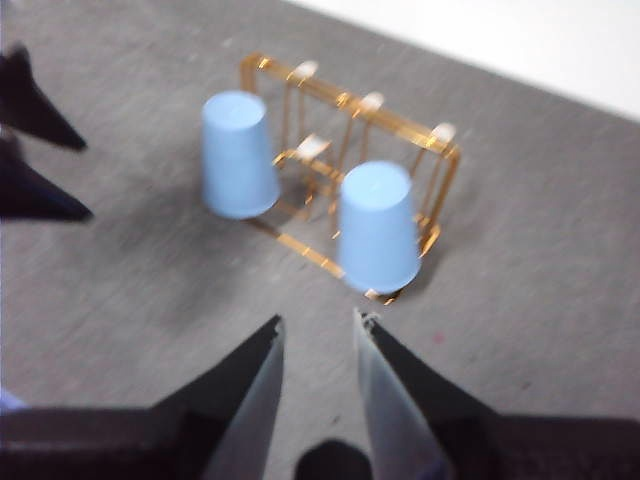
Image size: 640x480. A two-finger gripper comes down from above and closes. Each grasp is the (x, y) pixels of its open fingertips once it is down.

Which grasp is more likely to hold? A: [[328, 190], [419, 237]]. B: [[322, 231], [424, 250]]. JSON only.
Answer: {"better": "A", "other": "slips"}

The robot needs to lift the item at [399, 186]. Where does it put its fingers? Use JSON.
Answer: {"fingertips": [[327, 202], [424, 216]]}

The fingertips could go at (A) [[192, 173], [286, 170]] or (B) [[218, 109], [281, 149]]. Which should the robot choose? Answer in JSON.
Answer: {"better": "B", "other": "misses"}

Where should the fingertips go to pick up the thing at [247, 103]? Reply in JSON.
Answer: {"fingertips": [[191, 145], [280, 138]]}

